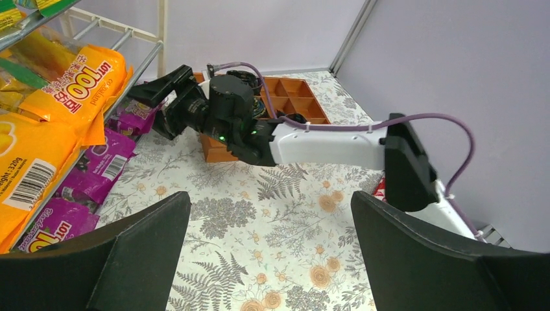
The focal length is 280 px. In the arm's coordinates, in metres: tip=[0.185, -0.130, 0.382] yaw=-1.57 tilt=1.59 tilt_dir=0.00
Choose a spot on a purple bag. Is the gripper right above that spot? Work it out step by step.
Purple bag: pixel (88, 183)
Spot straight below the gripper: below the image
Gap right in the image ≈ -0.202 m
Gap up in the image ≈ 0.162 m
Image right, in the arm's axes = (cos(yaw), sin(yaw)) = (cos(-1.57), sin(-1.57)) = (0.001, -1.000)
Image up, in the arm's axes = (-sin(yaw), cos(yaw)) = (1.000, 0.001)
Move = gap right × image right + gap up × image up = -0.202 × (0.001, -1.000) + 0.162 × (1.000, 0.001) = (0.162, 0.202) m
Goal = tip + move = (0.185, -0.130) + (0.162, 0.202) = (0.347, 0.072) m
Distance to move = √(0.162² + 0.202²) = 0.259 m
Lined up (within 0.02 m)? 0.259 ≥ 0.02, so no
